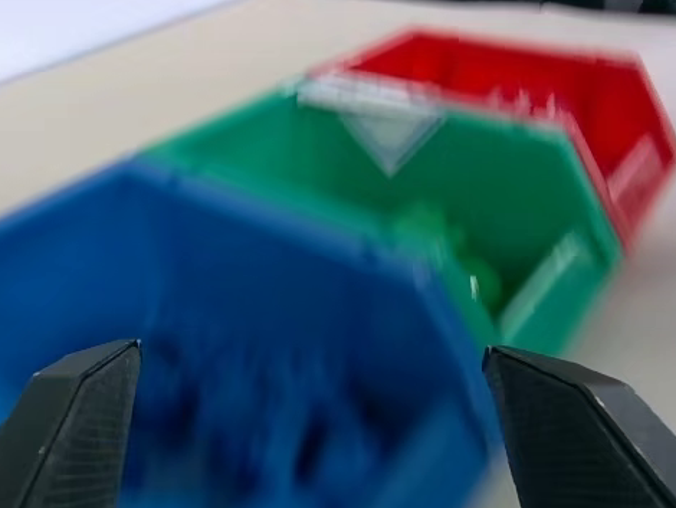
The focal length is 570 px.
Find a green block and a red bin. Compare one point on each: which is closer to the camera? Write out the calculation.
Green block: pixel (531, 292), depth ≈ 20.7 cm
Red bin: pixel (596, 94), depth ≈ 33.1 cm
Comparison: 20.7 < 33.1
Answer: green block
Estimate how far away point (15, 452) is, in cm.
6.4
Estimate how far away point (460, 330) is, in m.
0.16
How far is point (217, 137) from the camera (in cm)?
26.2
